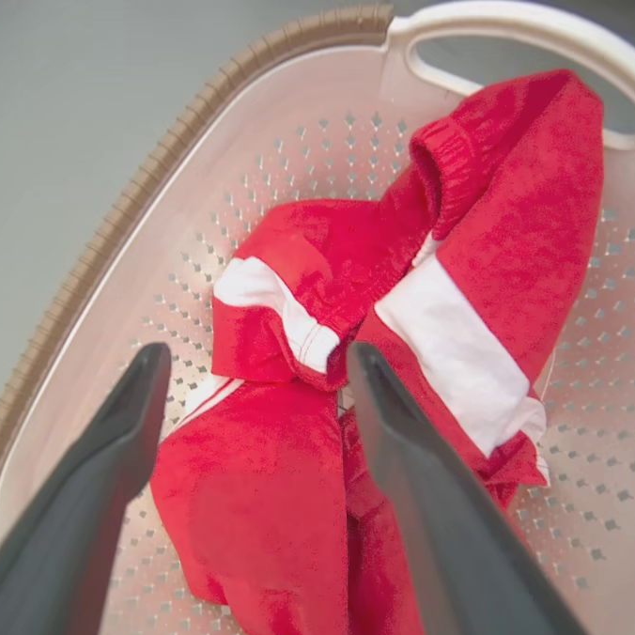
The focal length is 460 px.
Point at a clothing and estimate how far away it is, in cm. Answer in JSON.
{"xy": [471, 245], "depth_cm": 18.5}
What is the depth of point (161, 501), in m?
0.244
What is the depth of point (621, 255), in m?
0.197
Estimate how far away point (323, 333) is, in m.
0.237
